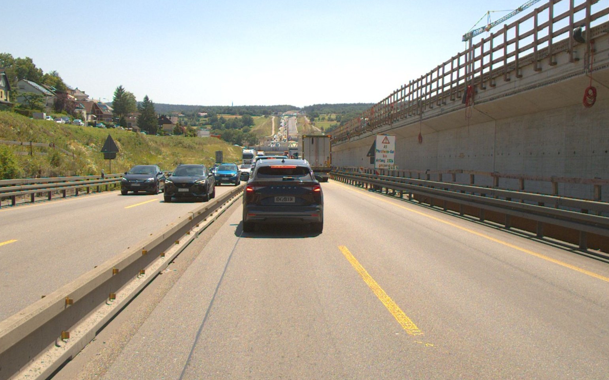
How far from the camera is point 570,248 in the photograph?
1220 cm

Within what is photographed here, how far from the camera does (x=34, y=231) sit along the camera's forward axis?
14.0 metres

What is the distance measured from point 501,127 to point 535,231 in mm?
12675

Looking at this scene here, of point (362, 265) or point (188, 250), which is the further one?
point (188, 250)

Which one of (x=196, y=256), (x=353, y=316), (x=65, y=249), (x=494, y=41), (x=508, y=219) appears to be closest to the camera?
(x=353, y=316)

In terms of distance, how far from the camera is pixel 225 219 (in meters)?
17.2

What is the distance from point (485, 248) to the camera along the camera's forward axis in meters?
11.9

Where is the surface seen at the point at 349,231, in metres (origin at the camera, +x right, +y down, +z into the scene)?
(1.00, 0.90, 14.44)

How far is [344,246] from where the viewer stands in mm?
11895

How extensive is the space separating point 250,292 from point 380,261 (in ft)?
10.5

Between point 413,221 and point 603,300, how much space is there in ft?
30.5

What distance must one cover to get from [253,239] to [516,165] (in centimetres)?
1563

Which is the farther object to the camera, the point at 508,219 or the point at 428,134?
the point at 428,134

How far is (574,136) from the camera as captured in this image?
20.4 m

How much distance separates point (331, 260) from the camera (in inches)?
403

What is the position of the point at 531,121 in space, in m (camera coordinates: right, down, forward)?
(8.42, -2.43, 23.81)

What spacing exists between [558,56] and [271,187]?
10781 mm

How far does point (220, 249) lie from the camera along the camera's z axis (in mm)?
11325

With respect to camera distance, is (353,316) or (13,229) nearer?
(353,316)

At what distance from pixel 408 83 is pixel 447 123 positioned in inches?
273

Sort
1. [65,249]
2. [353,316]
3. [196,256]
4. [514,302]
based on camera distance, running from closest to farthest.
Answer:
[353,316] < [514,302] < [196,256] < [65,249]

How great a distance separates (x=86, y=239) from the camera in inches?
501

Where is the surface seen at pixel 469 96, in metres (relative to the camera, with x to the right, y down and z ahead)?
(6.99, -3.76, 27.06)
